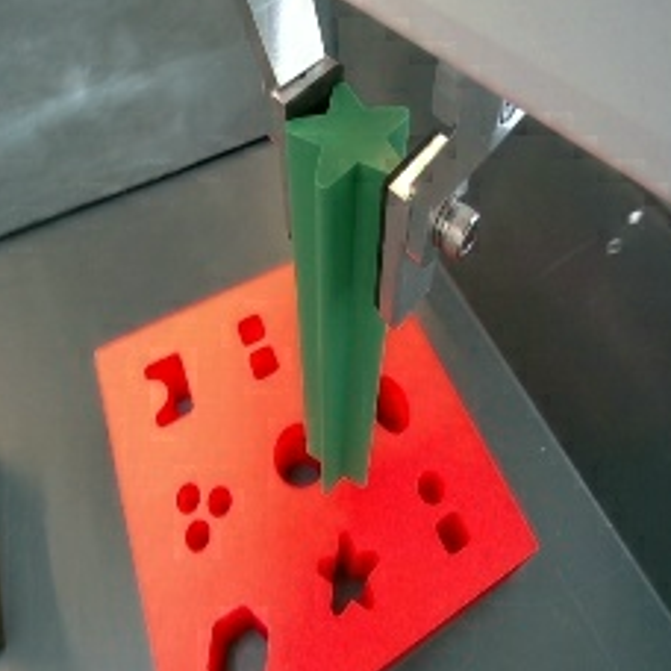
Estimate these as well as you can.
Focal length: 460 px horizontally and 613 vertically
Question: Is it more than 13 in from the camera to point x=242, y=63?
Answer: Yes

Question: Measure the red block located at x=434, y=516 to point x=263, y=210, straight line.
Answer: 12 in

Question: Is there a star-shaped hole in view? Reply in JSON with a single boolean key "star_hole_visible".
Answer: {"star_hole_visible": true}

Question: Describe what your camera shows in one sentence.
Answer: A gripper holds a tall green star-shaped peg upright above a red board with holes of various shapes, which rests on a grey surface.

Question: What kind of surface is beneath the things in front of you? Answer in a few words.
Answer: A smooth, plain grey surface

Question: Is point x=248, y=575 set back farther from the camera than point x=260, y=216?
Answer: No

